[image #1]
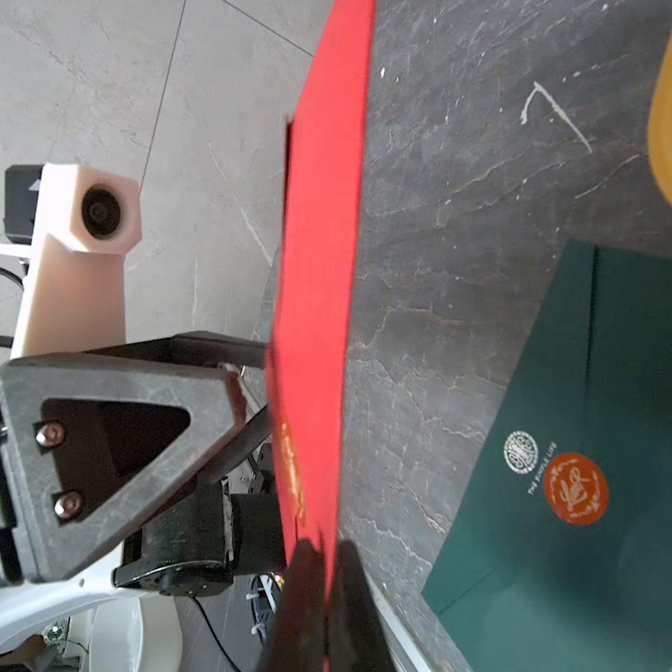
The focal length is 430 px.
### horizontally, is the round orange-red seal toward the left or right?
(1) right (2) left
1

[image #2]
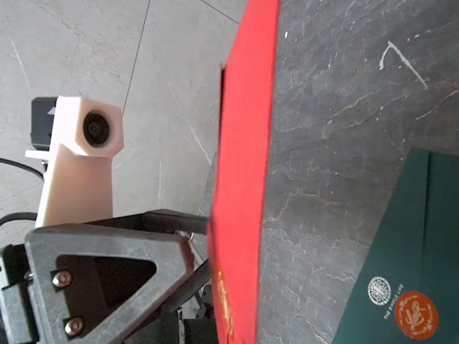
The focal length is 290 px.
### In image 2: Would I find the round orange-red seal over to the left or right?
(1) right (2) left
1

